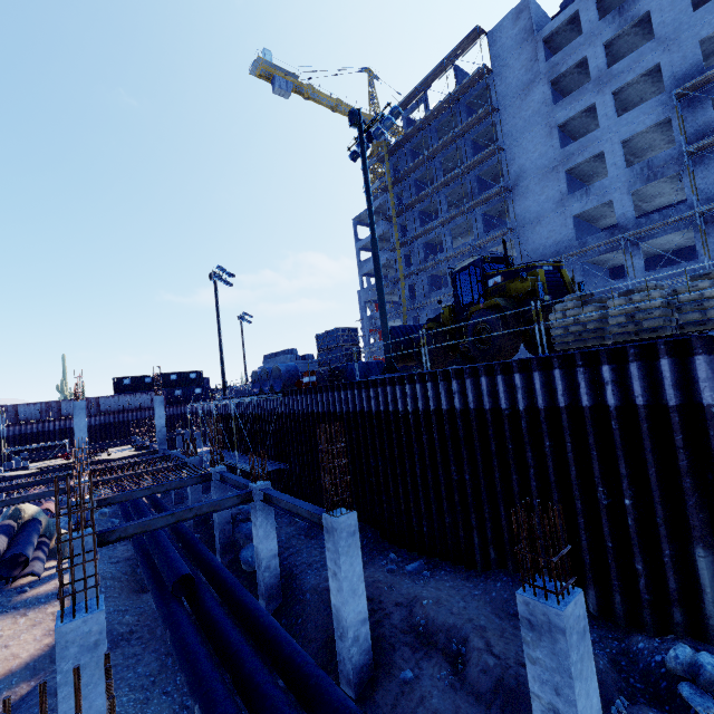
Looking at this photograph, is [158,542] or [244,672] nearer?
[244,672]

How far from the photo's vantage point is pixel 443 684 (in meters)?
7.52

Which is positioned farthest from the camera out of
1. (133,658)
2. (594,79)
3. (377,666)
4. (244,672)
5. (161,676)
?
(594,79)

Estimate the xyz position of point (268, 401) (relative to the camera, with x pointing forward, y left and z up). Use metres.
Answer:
(21.86, 5.43, -2.70)

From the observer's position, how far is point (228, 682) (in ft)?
33.9

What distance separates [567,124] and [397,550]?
36850 millimetres

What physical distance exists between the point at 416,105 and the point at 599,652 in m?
50.3

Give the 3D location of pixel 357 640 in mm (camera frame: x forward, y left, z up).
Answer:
(8234, -13, -6549)

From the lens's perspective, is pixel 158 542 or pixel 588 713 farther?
pixel 158 542

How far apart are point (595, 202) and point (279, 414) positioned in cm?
2916

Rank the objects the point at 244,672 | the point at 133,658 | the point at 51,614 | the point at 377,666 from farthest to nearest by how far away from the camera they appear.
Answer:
the point at 51,614 > the point at 133,658 > the point at 377,666 > the point at 244,672

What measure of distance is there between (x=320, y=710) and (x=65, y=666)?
4418mm

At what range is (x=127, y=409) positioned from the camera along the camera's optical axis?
49.9 m

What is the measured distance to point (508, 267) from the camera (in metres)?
12.7

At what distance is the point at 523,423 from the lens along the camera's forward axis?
9.22 meters

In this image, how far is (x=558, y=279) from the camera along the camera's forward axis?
464 inches

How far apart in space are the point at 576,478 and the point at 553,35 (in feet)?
133

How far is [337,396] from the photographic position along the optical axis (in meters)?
15.9

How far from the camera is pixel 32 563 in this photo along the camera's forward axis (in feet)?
53.4

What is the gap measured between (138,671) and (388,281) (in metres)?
40.5

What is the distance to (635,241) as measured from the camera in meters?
26.4

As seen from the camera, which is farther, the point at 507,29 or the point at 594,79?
the point at 507,29

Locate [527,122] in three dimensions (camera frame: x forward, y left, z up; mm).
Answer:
(32281, -15384, 21235)
